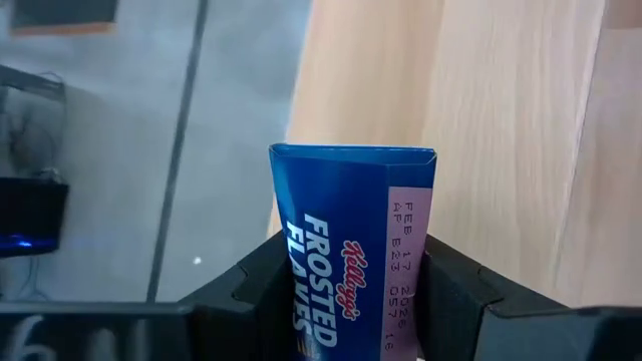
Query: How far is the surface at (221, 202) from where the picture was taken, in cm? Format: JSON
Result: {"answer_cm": 159.3}
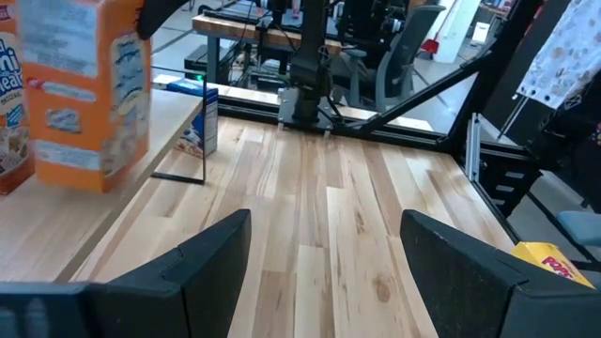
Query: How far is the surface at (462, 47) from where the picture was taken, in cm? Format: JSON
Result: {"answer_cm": 494.0}
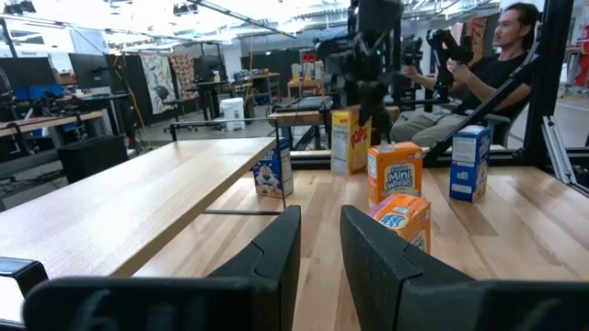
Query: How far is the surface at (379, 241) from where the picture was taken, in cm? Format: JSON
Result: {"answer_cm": 7.7}
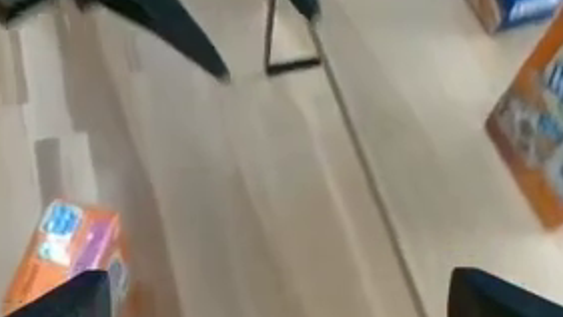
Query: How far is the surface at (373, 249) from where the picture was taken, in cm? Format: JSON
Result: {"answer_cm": 49.7}
